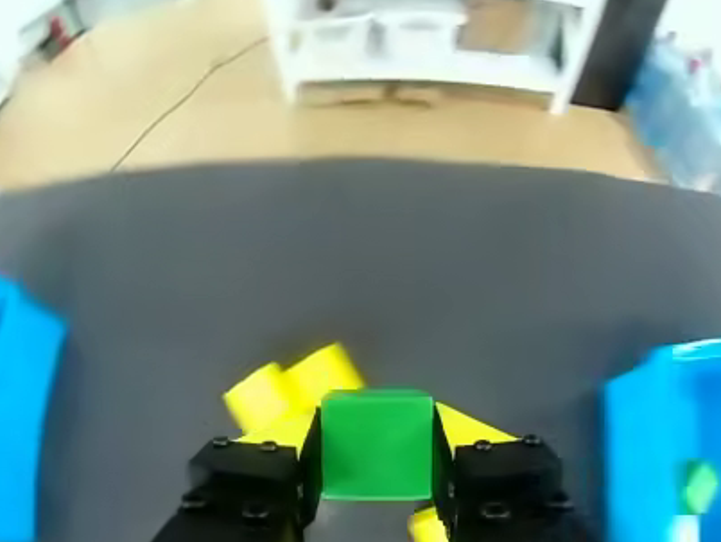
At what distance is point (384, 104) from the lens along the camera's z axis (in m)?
1.426

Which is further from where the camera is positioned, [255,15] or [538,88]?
[255,15]

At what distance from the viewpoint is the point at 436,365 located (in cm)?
23.2

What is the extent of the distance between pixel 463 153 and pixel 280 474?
135.5 cm

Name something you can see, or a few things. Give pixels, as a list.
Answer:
- green cube [700,483]

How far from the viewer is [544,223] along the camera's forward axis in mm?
270

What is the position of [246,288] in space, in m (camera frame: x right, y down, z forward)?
(-0.083, 0.012, 0.268)

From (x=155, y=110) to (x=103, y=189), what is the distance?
1667mm

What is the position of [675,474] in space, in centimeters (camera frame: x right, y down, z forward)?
(15.4, 10.3, 11.9)

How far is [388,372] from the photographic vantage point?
0.765 ft

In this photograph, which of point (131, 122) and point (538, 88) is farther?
point (131, 122)

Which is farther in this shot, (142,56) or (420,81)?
(142,56)

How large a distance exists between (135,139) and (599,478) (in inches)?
78.76

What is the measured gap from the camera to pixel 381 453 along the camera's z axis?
103mm

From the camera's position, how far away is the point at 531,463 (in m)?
0.074

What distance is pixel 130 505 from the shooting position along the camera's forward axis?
20.0cm

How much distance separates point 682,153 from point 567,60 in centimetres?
58.9

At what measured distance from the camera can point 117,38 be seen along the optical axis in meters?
2.257
